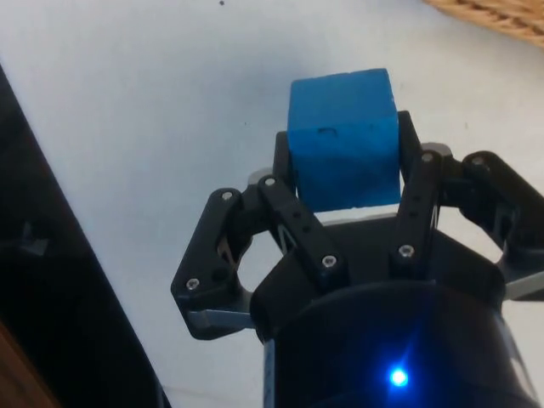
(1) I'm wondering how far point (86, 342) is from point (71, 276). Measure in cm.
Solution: 18.1 cm
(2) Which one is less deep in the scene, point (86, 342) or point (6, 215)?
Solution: point (86, 342)
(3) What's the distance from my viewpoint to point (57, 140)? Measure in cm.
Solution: 40.6 cm
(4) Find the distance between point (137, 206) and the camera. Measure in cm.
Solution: 44.5 cm
